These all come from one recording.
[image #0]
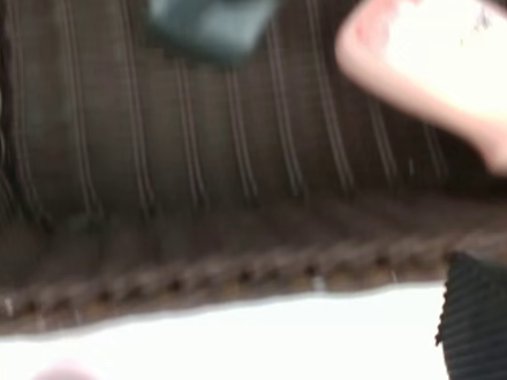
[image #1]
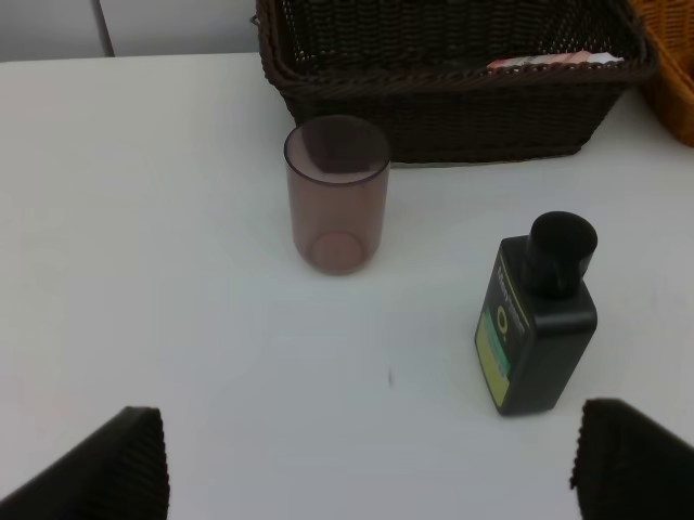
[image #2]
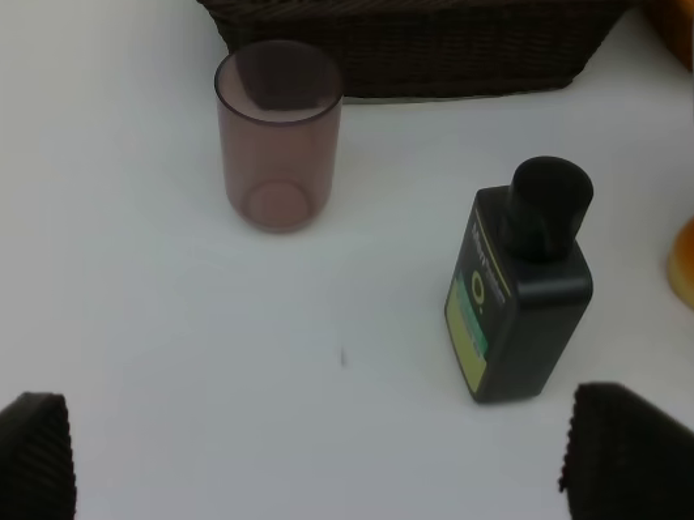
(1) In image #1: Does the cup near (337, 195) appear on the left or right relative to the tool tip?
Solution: Left
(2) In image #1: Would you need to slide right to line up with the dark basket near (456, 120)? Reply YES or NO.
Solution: YES
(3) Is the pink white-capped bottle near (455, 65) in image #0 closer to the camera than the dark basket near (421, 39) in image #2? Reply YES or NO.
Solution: YES
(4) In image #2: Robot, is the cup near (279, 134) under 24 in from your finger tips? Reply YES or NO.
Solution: YES
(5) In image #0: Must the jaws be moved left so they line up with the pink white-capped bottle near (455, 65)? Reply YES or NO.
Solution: NO
